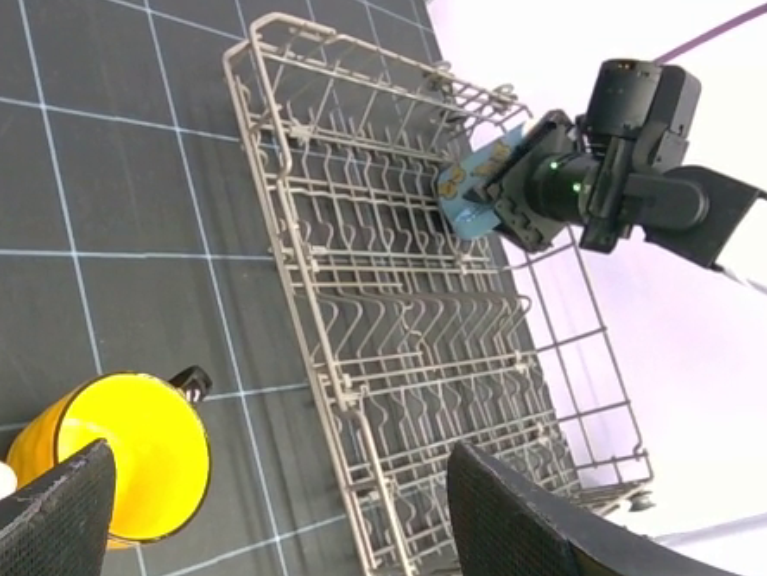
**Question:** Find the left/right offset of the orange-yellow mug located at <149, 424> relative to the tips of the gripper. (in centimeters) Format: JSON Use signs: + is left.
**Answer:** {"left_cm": 7.7}

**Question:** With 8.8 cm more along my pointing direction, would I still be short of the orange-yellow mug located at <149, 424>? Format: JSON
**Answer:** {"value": true}

